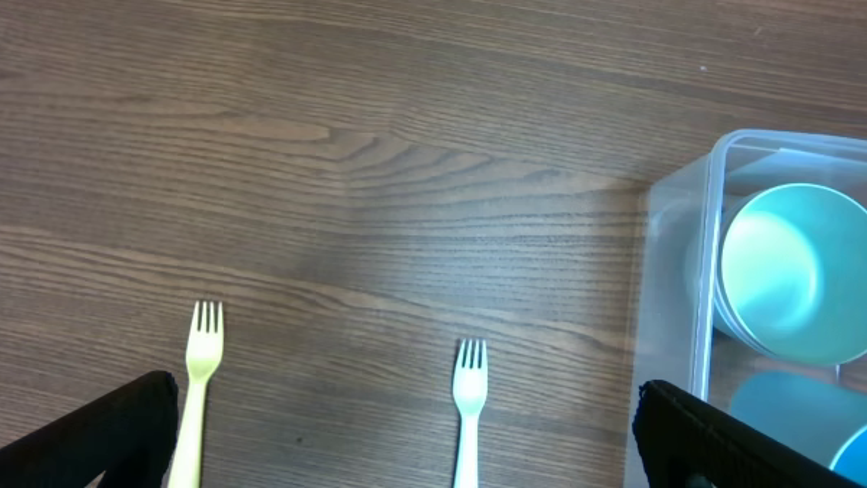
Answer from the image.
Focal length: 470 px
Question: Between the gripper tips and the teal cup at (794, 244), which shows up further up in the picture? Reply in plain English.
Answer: In the picture, the teal cup at (794, 244) appears further up.

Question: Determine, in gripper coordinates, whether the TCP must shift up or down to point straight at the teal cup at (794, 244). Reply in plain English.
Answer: Move the gripper down.

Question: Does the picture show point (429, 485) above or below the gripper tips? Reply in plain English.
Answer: Point (429, 485) appears below the gripper tips in the picture.

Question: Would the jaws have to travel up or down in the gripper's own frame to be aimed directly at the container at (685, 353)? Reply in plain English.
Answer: Go down.

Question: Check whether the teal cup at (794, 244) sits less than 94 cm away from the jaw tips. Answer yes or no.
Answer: yes

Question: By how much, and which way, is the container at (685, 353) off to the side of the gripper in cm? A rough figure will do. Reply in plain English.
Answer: About 17 cm to the right, I think.

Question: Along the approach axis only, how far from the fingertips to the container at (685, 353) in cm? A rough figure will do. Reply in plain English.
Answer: Roughly 15 cm ahead of the tips.

